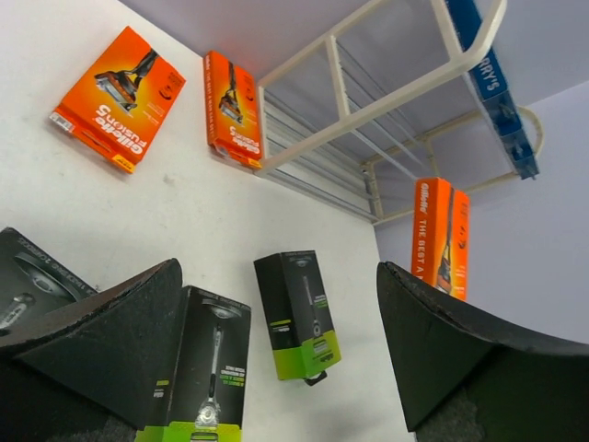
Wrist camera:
1. To increase the gap between the orange pack at [115, 110] and the black-and-lime pack at [304, 338] by moving only the orange pack at [115, 110], do I sweep it left or right in the image?
Left
2. If the arm must grab whichever item is horizontally nearer the right edge of the image, which does it take, the black-and-lime pack at [304, 338] or the orange pack at [115, 110]?
The black-and-lime pack
